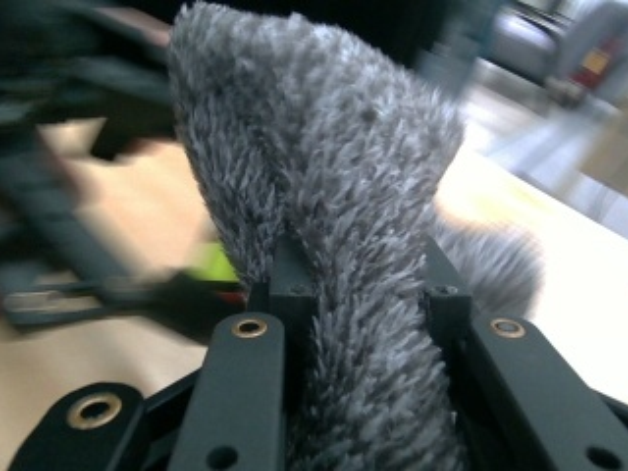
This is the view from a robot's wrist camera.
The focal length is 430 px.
Find how much deeper the surface at x=566, y=240 is than the fabric at x=334, y=197 in this image. Roughly is fine. 36 centimetres
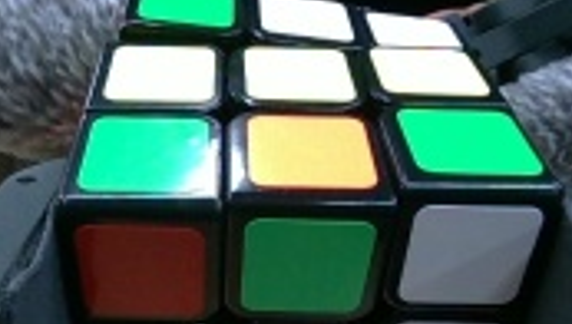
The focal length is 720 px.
Find how much deeper the surface at x=81, y=18 is than the cube at x=295, y=236 in this image. Roughly is fine. 6 centimetres
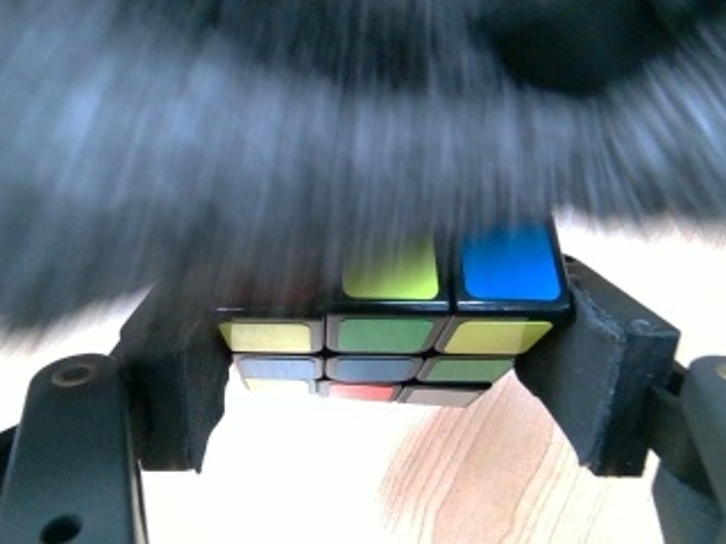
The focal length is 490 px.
Find how much deeper the surface at x=386, y=461 is than the puzzle cube at x=393, y=329 in this image. Roughly is fine. 10 centimetres
